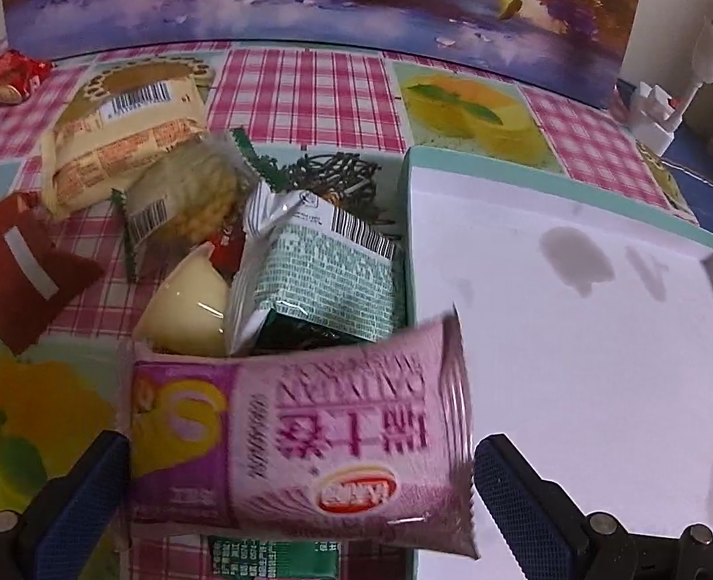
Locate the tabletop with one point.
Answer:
[306,77]

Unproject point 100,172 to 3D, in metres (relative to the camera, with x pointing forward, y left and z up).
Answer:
(0.172, 0.127, 0.062)

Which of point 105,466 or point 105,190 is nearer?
point 105,466

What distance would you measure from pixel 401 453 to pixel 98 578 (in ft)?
0.418

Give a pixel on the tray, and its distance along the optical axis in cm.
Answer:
[560, 325], 19.1 cm

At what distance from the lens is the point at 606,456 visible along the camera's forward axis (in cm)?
16.0

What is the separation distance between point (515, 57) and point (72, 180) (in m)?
0.351

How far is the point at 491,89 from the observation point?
0.300 metres

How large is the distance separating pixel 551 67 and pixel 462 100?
0.402 feet

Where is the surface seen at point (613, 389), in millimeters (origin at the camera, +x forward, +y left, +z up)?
(178, -136, -48)

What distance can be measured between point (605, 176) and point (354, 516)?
0.305 m

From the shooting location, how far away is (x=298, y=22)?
279mm

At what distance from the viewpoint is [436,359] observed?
4.03 inches

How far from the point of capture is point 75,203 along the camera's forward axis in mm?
173

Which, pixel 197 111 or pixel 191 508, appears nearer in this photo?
pixel 191 508

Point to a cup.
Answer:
(186, 311)

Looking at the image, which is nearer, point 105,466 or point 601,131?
point 105,466

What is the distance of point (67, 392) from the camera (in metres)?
0.137

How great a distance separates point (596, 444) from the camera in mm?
163

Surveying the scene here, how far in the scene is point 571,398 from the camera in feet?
0.565
